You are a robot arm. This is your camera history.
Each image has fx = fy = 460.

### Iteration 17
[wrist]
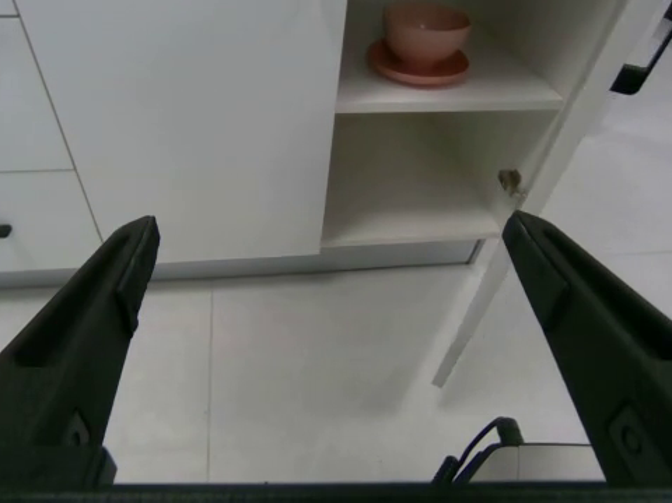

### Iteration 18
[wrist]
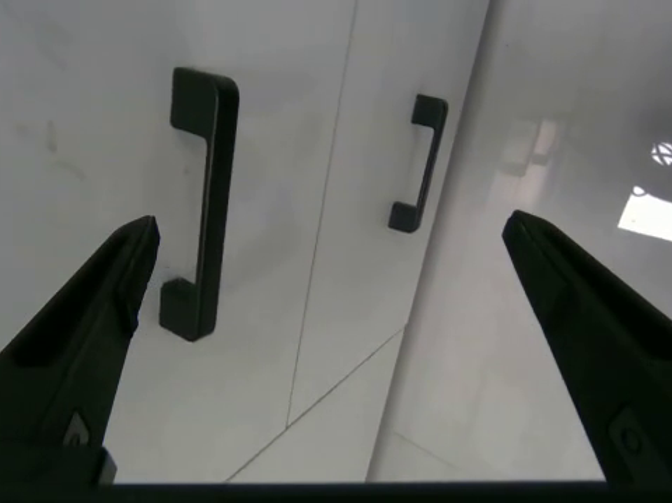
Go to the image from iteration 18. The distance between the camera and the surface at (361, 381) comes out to 39 centimetres.
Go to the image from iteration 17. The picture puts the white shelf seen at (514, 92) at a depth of 75 centimetres.

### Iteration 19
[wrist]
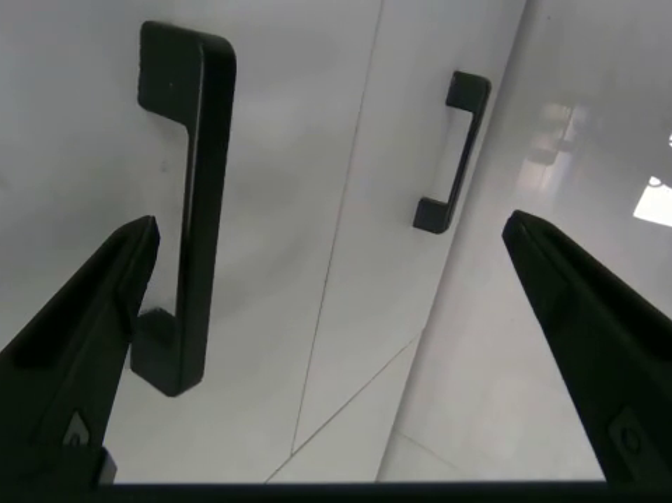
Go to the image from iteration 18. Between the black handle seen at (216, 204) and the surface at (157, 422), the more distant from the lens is the surface at (157, 422).
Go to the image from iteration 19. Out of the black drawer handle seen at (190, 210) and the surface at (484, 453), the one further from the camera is the surface at (484, 453).
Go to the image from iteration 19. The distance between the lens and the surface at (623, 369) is 8 centimetres.
